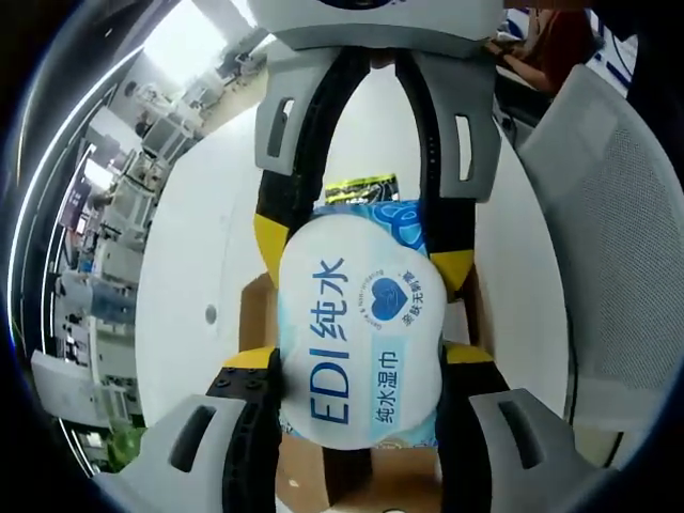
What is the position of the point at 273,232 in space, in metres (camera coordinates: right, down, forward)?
(-0.037, -0.008, 0.104)

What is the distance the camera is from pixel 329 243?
100 mm

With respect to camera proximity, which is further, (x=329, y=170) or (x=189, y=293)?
(x=189, y=293)

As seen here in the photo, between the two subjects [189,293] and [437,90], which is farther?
[189,293]

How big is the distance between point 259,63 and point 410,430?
15.609ft

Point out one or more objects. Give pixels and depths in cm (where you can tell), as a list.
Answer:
- white table (203, 235): 47.1 cm
- grey mesh chair (609, 224)
- open brown cardboard box (260, 309): 31.7 cm

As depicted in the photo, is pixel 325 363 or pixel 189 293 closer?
pixel 325 363

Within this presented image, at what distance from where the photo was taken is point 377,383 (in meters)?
0.079

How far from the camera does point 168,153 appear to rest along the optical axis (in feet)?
6.083

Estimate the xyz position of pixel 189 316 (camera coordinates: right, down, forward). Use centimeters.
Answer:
(-37.1, 15.7, 40.6)

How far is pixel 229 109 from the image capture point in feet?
8.926

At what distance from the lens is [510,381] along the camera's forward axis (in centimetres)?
19.1

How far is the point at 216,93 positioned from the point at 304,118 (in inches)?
186.37

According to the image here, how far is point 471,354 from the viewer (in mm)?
83

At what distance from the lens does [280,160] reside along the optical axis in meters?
0.089

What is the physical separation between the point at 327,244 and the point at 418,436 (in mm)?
99

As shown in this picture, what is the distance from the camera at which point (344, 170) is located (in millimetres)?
377

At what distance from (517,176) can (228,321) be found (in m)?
0.551
